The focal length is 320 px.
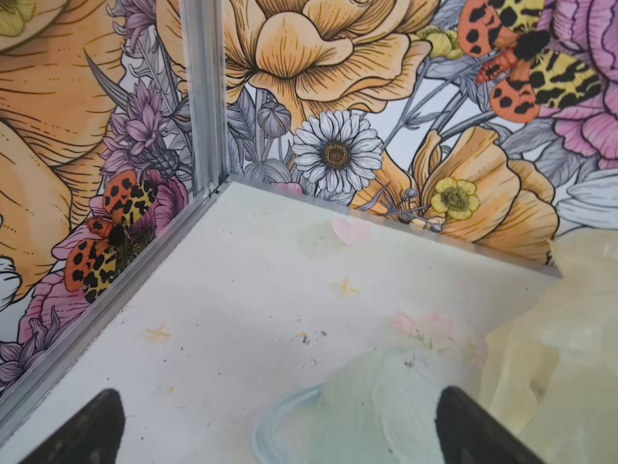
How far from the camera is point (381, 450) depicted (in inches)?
10.10

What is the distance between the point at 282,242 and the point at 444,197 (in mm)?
229

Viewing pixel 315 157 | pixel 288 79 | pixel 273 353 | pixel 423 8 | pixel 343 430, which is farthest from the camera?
pixel 315 157

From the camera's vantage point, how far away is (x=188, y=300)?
1.065 ft

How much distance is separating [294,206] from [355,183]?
97mm

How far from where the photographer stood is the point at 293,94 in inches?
16.99

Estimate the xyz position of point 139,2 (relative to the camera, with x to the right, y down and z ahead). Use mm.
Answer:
(-170, -216, 306)

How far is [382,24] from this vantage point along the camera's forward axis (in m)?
0.360

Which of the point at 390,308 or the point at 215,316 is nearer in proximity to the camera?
the point at 215,316

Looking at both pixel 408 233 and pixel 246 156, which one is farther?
pixel 246 156

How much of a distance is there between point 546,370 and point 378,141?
11.52 inches

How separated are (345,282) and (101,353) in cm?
24.9

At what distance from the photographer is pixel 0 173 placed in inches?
8.83

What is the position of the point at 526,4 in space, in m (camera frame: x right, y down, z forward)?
(0.205, -0.203, 0.321)

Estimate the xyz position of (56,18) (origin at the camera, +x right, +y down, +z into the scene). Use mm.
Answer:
(-199, -157, 234)

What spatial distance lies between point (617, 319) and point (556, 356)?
38 millimetres

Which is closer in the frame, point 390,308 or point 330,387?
point 330,387

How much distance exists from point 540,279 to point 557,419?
24.5 cm

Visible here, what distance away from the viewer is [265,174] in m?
0.520

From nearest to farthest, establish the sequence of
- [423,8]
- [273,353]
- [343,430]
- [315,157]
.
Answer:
[343,430], [273,353], [423,8], [315,157]

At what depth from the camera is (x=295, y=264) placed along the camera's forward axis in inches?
14.99

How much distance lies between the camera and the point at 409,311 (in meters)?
0.355

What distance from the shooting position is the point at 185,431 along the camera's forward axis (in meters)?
0.242
